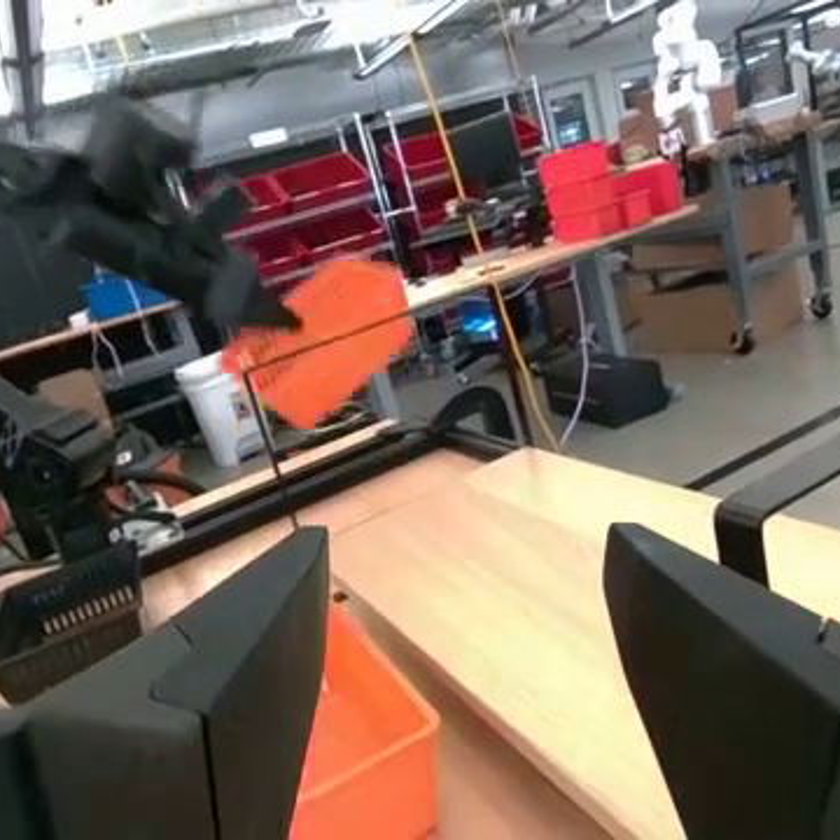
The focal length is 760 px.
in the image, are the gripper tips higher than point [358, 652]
Yes.
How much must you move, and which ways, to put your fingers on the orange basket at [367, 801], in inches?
To get to the orange basket at [367, 801]: 0.8 inches to the left, 7.5 inches down and 5.3 inches forward.
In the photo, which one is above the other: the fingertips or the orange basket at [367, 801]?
The fingertips appear above the orange basket at [367, 801] in the photo.
